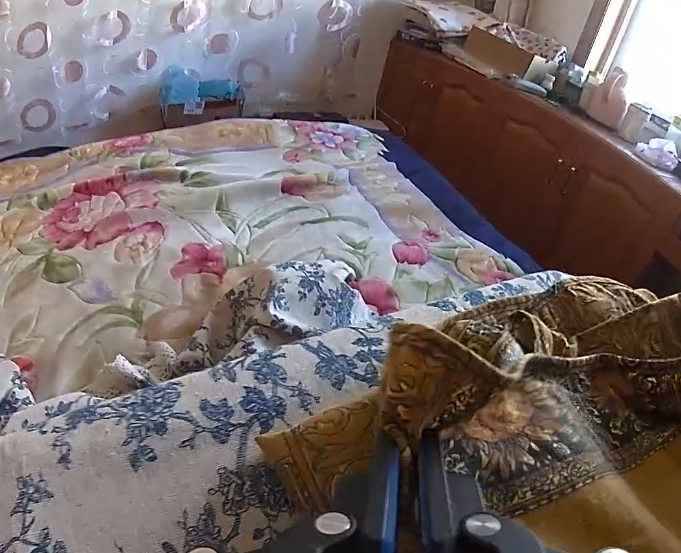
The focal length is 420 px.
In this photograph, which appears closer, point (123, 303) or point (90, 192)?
point (123, 303)

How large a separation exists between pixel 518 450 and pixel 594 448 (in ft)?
0.117

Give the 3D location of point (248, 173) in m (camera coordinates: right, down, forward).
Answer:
(-0.203, -0.226, 0.895)

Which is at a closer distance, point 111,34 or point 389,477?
point 389,477

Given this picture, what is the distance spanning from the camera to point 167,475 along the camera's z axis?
0.138 meters

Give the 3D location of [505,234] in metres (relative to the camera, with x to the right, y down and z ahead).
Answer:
(0.587, -0.162, 1.446)

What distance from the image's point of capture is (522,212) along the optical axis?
136.3 cm

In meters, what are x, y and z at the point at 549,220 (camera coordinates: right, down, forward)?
(0.675, -0.203, 1.269)

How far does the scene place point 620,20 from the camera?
1.218m

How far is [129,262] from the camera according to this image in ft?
2.017

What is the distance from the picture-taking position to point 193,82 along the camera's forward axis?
1.462m

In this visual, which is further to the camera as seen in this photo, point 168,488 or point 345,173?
point 345,173

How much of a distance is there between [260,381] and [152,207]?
676 millimetres

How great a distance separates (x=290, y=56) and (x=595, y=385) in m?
1.789

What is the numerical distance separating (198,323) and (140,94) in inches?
53.15

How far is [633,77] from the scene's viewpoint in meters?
1.237

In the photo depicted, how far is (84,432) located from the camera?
0.467ft

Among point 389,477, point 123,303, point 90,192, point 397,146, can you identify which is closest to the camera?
point 389,477

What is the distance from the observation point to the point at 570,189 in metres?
1.177

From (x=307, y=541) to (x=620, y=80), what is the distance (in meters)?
1.626

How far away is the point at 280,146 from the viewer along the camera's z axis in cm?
104.0

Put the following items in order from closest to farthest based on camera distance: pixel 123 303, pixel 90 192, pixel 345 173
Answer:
pixel 123 303 < pixel 90 192 < pixel 345 173

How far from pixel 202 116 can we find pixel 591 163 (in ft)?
4.322
